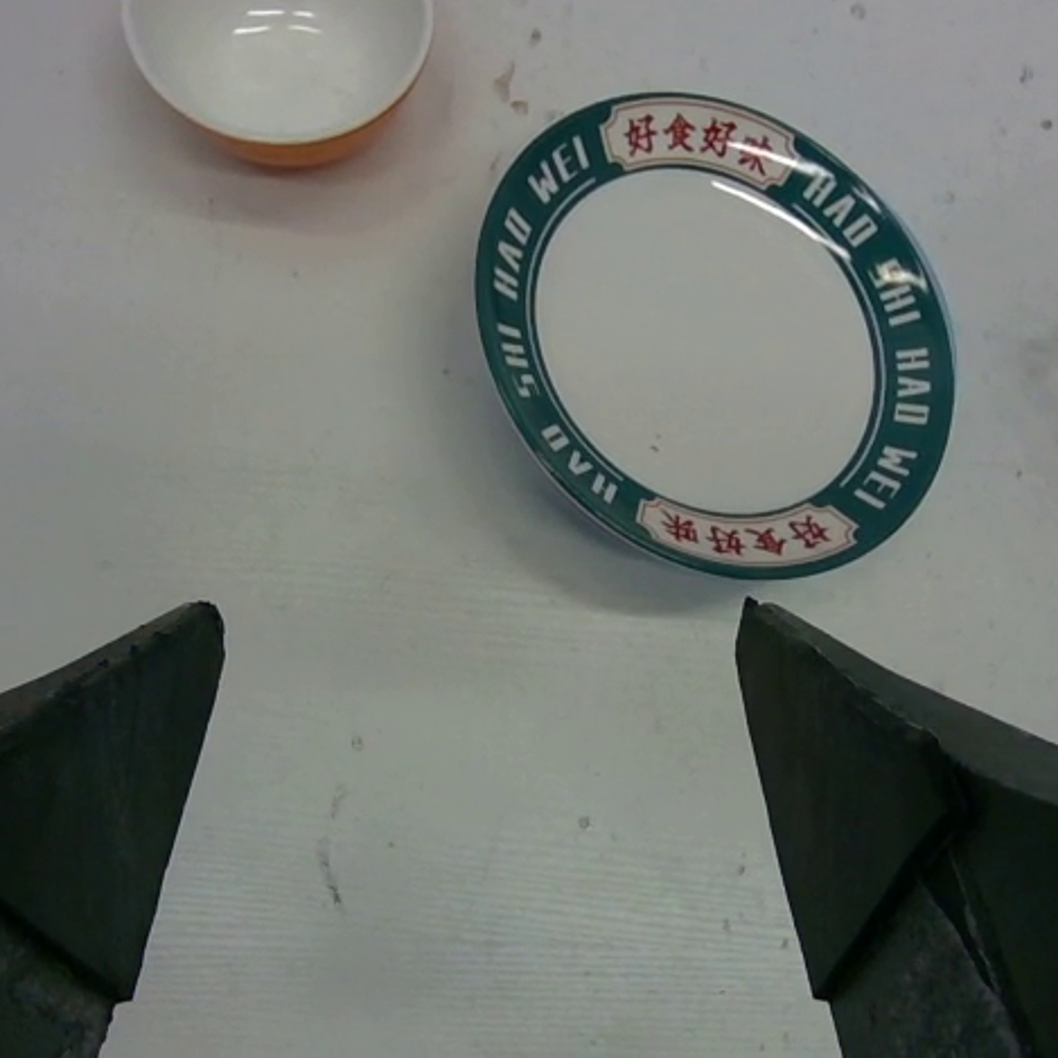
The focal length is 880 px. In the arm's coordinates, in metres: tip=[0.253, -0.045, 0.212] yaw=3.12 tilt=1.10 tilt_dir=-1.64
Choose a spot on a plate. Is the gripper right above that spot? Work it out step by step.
Plate: at (713, 337)
Going straight down, the gripper lands at: (437, 716)
Offset right in the image: about 0.110 m
Offset up in the image: about 0.153 m
Image right, in the arm's axes = (cos(yaw), sin(yaw)) = (cos(3.12), sin(3.12)) = (-1.000, 0.022)
Image up, in the arm's axes = (-sin(yaw), cos(yaw)) = (-0.022, -1.000)
Move = offset right * image right + offset up * image up = 0.110 * (-1.000, 0.022) + 0.153 * (-0.022, -1.000) = (-0.113, -0.151) m
Target = tip + move = (0.253, -0.045) + (-0.113, -0.151) = (0.140, -0.196) m
Distance to move = sqrt((-0.113)^2 + (-0.151)^2) = 0.189 m
Lined up (within 0.02 m)? 0.189 >= 0.02, so no
